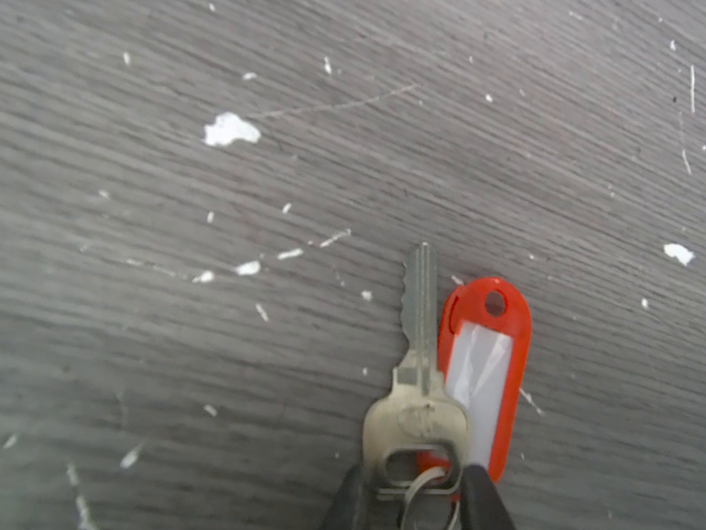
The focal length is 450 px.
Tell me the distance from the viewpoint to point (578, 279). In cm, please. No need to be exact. 12 cm
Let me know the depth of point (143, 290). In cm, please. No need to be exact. 9 cm
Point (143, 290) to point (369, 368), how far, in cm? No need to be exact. 5 cm
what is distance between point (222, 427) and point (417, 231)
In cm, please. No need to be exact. 6 cm
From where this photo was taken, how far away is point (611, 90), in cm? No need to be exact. 13 cm
